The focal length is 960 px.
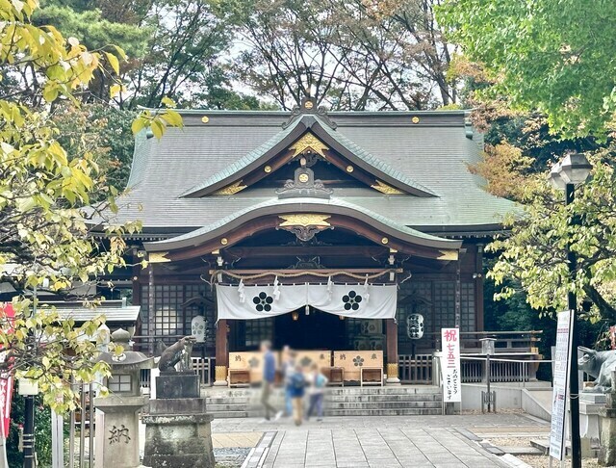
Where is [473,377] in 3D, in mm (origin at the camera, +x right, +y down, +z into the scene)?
(4128, 3599, 23906)

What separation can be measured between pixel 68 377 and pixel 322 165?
755 inches

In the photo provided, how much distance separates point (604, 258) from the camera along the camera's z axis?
11.2m

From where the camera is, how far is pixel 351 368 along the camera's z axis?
2242 cm

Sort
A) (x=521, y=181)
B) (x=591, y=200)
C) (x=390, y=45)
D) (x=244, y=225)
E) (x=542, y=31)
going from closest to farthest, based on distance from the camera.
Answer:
1. (x=591, y=200)
2. (x=542, y=31)
3. (x=244, y=225)
4. (x=521, y=181)
5. (x=390, y=45)

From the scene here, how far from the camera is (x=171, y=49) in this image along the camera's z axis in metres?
40.1

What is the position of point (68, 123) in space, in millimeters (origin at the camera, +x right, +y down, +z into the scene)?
(-6842, -3153, 27344)

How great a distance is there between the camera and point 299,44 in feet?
131

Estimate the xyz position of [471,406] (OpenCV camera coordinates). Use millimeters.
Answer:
(3744, 3965, 21938)

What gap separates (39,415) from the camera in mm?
13094

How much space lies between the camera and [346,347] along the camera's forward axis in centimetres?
2508

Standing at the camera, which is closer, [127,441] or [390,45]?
[127,441]

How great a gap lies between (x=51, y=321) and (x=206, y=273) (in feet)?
58.4

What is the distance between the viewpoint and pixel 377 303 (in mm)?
23156

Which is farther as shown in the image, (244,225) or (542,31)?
(244,225)

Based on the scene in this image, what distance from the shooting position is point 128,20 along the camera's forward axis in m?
37.8

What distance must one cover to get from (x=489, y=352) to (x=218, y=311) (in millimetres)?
6472

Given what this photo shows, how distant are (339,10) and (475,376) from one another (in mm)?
19217

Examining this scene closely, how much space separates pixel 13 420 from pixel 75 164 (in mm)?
7715

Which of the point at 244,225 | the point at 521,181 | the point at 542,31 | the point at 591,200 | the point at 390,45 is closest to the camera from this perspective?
the point at 591,200

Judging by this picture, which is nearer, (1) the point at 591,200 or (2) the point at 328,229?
(1) the point at 591,200

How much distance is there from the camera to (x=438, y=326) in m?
25.2

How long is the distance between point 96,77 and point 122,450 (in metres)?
27.4
